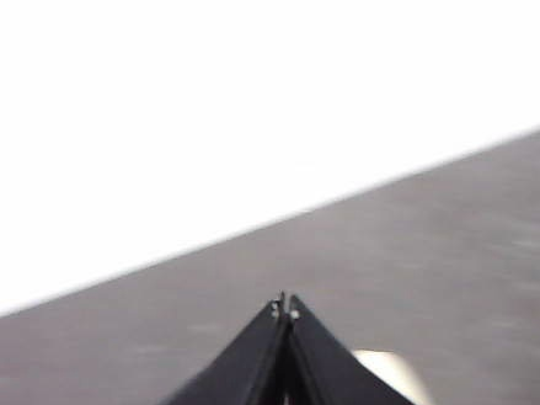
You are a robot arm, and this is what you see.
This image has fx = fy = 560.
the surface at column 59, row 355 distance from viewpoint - 66 centimeters
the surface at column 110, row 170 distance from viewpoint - 74 centimeters
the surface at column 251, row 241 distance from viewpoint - 81 centimeters
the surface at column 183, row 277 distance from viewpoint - 76 centimeters
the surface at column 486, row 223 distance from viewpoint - 73 centimeters
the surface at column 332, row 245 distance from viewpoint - 76 centimeters
